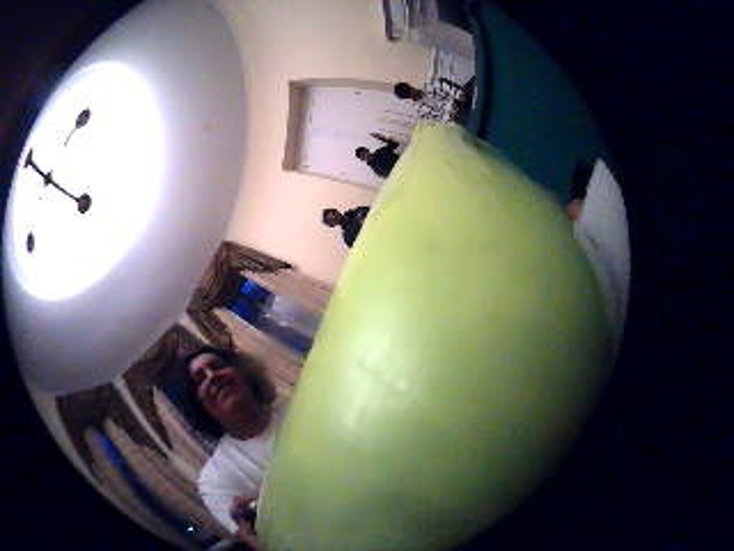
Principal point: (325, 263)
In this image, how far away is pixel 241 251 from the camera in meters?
2.944

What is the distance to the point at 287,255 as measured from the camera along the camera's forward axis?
2.951 m

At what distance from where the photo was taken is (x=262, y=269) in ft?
9.304
